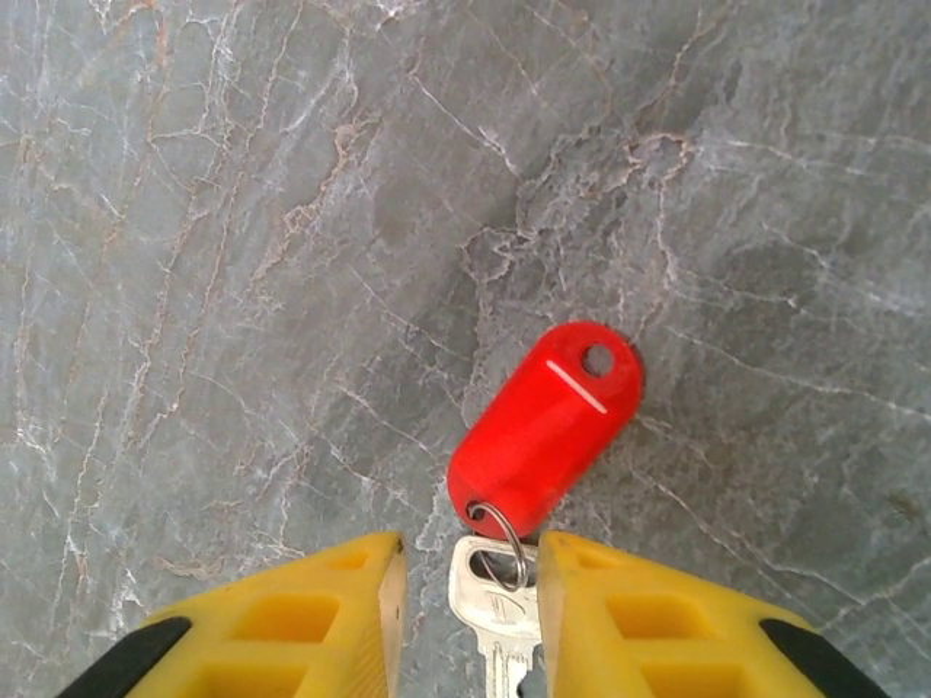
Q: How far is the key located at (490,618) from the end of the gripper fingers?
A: Estimated at 0.031 m.
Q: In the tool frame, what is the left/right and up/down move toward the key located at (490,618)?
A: It's 0.004 m right and 0.029 m down.
